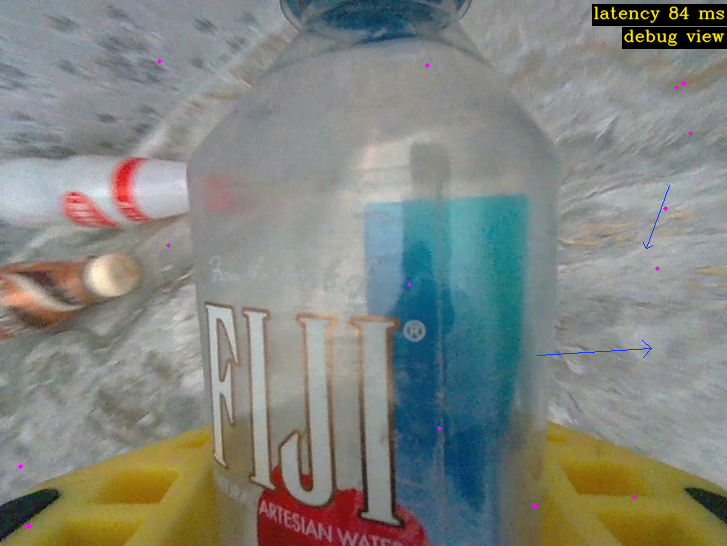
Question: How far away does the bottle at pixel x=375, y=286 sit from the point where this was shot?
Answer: 2.3 inches

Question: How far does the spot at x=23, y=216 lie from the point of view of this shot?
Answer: 13.2 inches

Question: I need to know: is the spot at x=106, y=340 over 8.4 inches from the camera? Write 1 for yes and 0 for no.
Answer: 1

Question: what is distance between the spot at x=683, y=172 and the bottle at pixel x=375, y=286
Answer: 7.9 inches

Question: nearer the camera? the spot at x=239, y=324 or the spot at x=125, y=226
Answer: the spot at x=239, y=324

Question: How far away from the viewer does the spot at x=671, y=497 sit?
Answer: 2.4 inches

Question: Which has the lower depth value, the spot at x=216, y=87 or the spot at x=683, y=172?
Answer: the spot at x=683, y=172

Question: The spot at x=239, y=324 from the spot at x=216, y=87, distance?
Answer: 12.4 inches

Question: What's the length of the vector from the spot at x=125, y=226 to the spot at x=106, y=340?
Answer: 3.7 inches

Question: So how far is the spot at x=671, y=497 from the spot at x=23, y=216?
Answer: 16.3 inches

